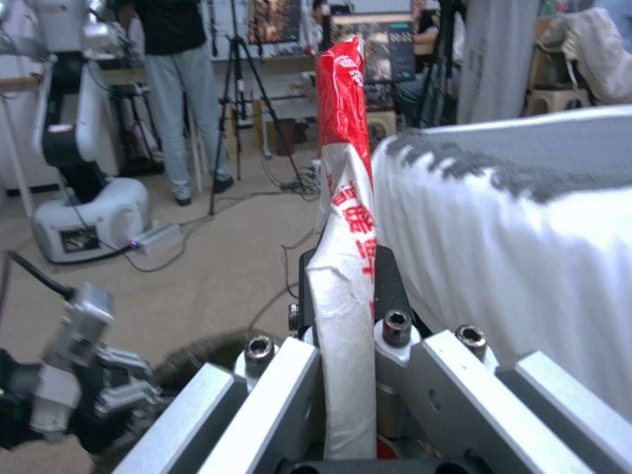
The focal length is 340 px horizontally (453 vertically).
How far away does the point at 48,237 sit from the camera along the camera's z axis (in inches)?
65.52

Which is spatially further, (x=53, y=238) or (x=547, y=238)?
(x=53, y=238)

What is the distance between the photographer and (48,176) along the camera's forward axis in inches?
104.85

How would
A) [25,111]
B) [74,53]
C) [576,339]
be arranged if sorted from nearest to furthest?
[576,339]
[74,53]
[25,111]

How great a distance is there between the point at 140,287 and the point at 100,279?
0.775ft

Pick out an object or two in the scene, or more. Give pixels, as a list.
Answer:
- packet (345,215)

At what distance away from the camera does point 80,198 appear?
1.760 m

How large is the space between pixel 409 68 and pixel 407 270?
1846 millimetres

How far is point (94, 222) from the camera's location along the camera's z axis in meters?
1.701

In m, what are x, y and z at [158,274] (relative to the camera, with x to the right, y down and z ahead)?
(-0.764, 0.135, 1.615)

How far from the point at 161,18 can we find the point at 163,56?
0.171 meters

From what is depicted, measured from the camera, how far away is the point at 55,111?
164.5 cm

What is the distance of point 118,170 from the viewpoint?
288.2cm

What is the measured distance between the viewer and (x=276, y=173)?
2775 millimetres

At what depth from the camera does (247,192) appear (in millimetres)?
2483

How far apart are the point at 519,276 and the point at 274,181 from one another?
2.299 m

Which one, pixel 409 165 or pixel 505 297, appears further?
pixel 409 165

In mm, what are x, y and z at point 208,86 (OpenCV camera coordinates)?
(-707, -747, 2203)
